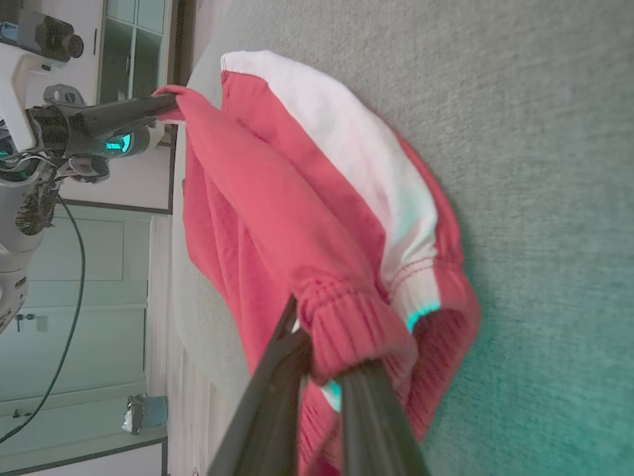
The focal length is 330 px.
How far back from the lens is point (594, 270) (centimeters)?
Roughly 7.9 cm from the viewpoint.

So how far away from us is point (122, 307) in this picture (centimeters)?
Roughly 278.7 cm from the viewpoint.

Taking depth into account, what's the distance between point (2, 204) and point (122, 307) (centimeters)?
~295.8 cm

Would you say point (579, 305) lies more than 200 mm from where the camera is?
No

